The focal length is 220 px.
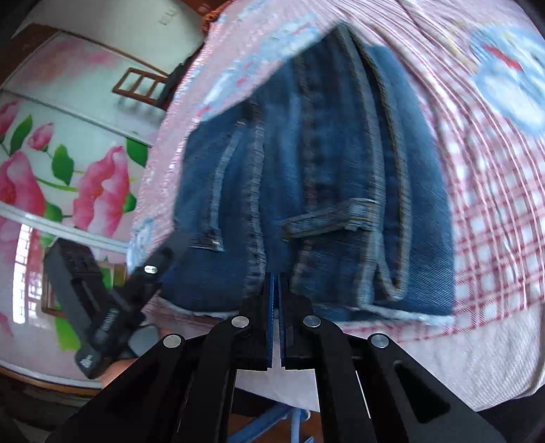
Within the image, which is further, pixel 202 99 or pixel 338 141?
pixel 202 99

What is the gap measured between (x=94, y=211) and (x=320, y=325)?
4.787 feet

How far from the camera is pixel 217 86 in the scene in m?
0.366

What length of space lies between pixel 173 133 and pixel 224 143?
0.379m

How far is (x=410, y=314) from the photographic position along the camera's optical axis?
0.275ft

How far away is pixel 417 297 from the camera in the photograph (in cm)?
8.5

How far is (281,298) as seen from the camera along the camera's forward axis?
0.097 m

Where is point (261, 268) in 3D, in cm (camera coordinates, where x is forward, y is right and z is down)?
(13.4, -0.7, 2.9)

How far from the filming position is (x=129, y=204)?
1.214 metres

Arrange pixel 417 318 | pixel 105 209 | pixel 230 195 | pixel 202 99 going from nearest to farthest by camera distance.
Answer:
pixel 417 318
pixel 230 195
pixel 202 99
pixel 105 209

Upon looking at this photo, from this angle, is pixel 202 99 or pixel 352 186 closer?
pixel 352 186

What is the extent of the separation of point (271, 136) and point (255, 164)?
2.4 centimetres

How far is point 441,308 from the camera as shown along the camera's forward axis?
7.6 cm

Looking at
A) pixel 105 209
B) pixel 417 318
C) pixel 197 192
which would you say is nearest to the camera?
pixel 417 318

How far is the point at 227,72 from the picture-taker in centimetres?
36.3

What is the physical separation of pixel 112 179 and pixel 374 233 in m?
1.559

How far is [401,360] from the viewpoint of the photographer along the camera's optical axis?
52 mm

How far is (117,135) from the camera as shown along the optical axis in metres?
1.194

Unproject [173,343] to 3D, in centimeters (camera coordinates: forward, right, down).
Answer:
(6.4, -3.7, 4.4)

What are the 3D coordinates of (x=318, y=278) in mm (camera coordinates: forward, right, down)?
(109, 24, 29)

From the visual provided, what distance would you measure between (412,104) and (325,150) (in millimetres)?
66

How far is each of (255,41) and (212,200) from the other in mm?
398

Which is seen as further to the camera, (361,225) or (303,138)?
(303,138)
